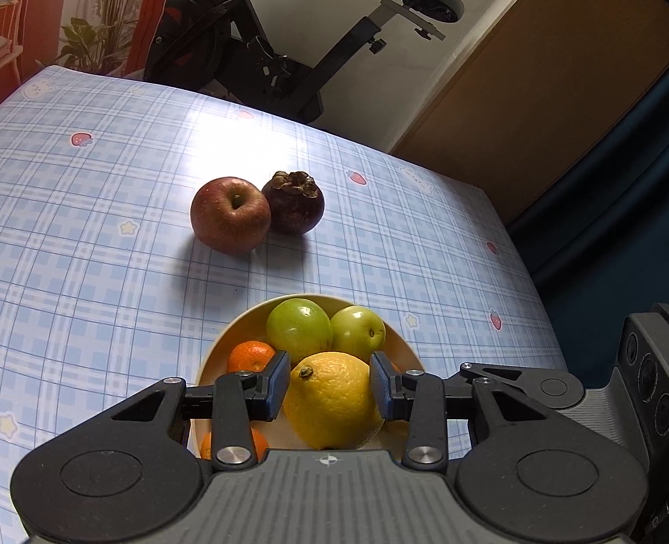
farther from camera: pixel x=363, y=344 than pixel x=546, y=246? No
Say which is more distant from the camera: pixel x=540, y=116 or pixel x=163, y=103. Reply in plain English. Looking at pixel x=540, y=116 and pixel x=163, y=103, the one further back is pixel x=540, y=116.
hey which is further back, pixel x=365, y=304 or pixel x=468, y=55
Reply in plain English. Of pixel x=365, y=304 and pixel x=468, y=55, the camera is farther from pixel x=468, y=55.
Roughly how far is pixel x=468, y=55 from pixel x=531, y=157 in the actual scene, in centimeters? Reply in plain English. Pixel x=531, y=157 lies at a distance from pixel x=468, y=55 of about 25.1cm.
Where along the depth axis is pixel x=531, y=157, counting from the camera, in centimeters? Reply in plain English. Pixel x=531, y=157 appears at a camera distance of 56.9cm.
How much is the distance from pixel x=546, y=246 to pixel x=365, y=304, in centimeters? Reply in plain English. The vector from pixel x=546, y=246 to pixel x=365, y=304 has a length of 56.0cm.
